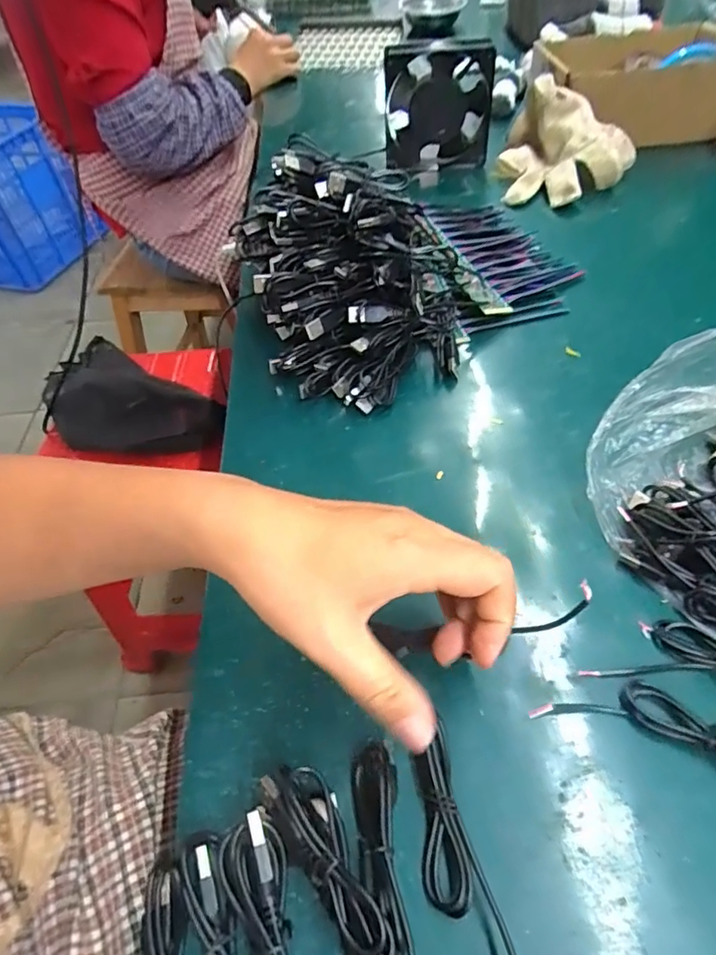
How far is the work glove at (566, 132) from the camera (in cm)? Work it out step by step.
Endpoints: (496, 158), (636, 158)
Real size: about 15.6 cm
Size in the image = 636 - 496 = 140 px
Focal length: about 550 px
Depth = focal length * real size / size in the image = 550 * 15.6 / 140 = 61.3 cm
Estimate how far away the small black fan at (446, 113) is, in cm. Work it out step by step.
Endpoints: (439, 40), (439, 170)
Real size: about 14.7 cm
Size in the image = 170 - 40 = 130 px
Depth = focal length * real size / size in the image = 550 * 14.7 / 130 = 62.2 cm
